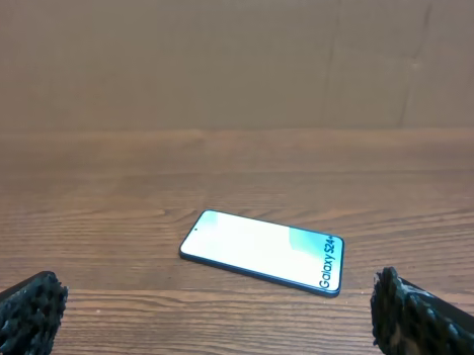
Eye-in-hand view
**Question:** How much farther forward along the gripper's pointing direction is the phone than the fingertips? Tell me briefly.
**Answer:** Estimated 18.4 cm.

**Question:** For alignment with the phone, what lateral step should the arm take? Tell me briefly.
**Answer:** Something like 6.4 cm to the right.

